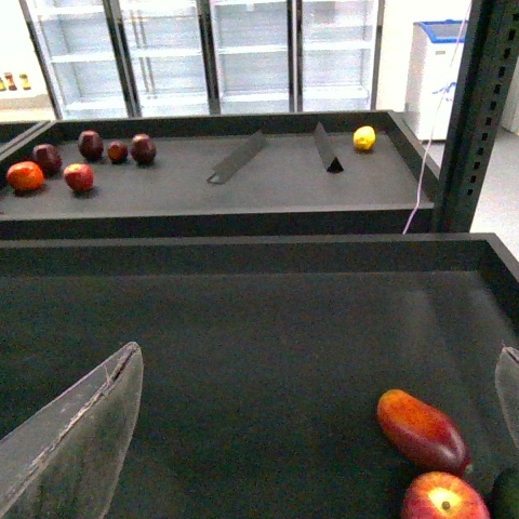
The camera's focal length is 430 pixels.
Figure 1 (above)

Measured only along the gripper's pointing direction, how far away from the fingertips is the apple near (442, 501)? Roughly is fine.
roughly 6in
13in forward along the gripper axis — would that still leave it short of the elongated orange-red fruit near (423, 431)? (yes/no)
no
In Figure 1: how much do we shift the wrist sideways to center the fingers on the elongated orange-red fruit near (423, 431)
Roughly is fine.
6in right
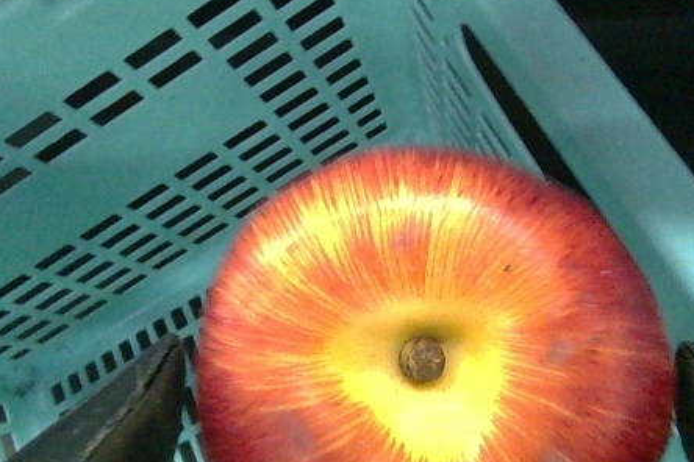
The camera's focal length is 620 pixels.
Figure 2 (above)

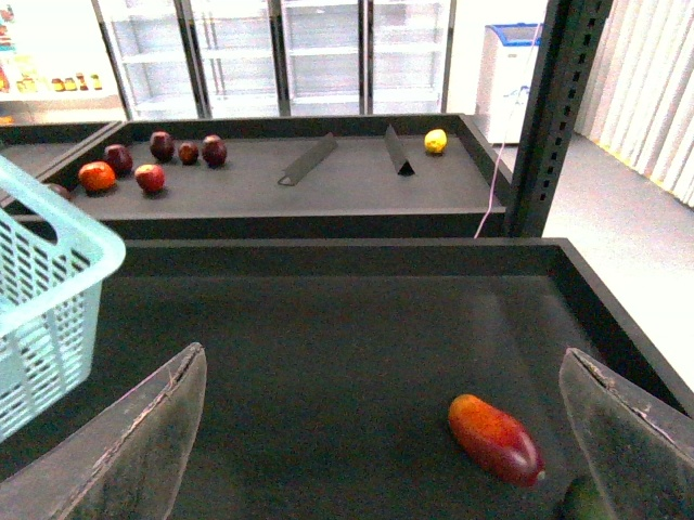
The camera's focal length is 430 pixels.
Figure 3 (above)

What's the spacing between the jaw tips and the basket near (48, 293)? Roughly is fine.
roughly 14in
